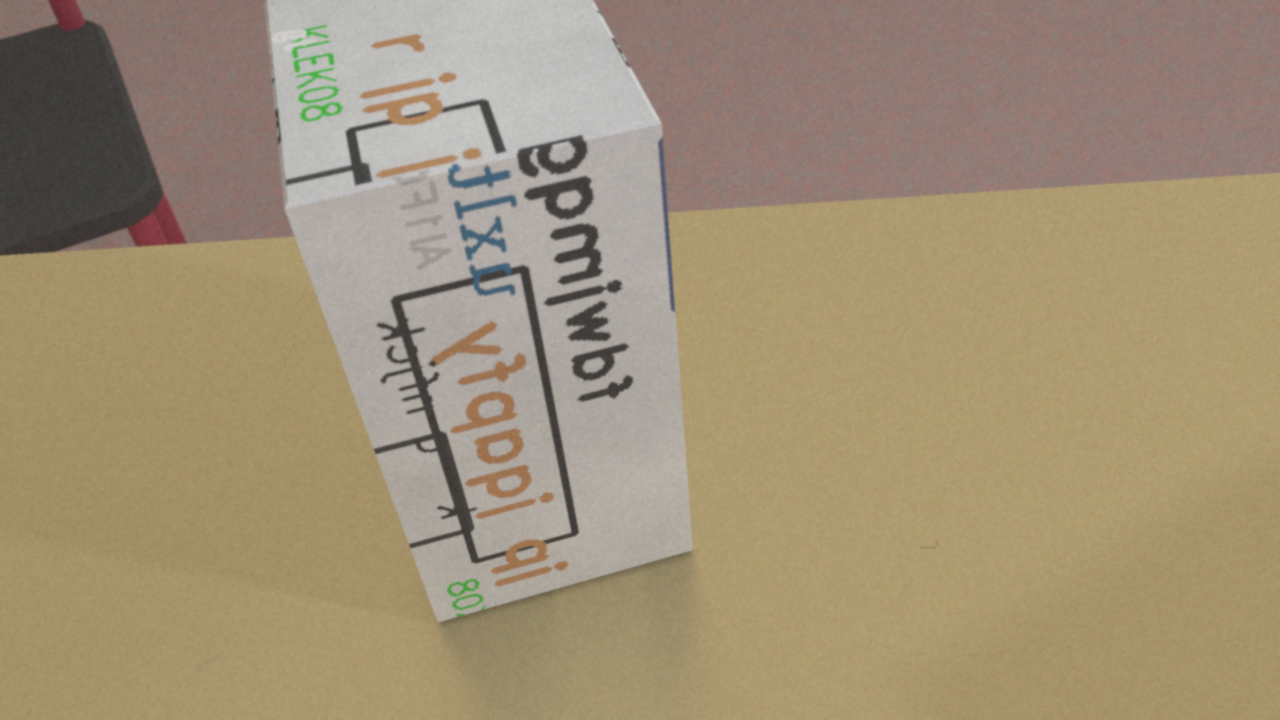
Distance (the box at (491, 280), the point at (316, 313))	0.165 metres.
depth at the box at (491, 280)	0.204 metres.
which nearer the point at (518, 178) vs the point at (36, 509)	The point at (518, 178).
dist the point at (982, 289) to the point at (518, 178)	0.191 metres.
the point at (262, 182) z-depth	1.862 metres.
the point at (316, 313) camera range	0.352 metres.
